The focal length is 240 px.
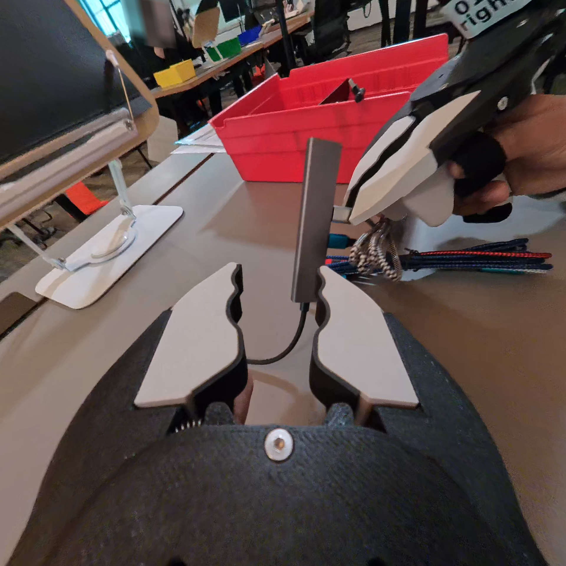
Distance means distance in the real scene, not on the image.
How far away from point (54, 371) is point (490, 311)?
0.421 m

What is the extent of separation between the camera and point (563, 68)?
1353 mm

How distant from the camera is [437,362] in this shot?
7.2 cm

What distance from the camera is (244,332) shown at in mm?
227

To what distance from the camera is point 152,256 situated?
35.6cm

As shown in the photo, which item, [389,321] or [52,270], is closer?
[389,321]

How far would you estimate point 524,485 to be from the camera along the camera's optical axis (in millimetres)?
122

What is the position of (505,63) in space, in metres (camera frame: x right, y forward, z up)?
(0.121, 0.129, 0.119)

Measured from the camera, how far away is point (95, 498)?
43 mm

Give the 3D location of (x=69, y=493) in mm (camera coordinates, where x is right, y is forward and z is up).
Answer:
(-42, 47, -41)

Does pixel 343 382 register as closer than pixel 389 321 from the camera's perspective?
Yes

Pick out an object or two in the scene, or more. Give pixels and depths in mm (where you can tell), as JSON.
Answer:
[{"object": "red bin", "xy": [306, 134]}, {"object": "slim dark grey hub", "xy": [315, 214], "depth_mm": 153}]

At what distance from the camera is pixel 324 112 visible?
27.1cm

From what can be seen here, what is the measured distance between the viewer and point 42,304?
349 millimetres

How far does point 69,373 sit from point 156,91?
2621mm

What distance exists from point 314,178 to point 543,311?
0.191 metres

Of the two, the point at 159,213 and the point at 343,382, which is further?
the point at 159,213

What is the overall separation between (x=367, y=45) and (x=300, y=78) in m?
4.754
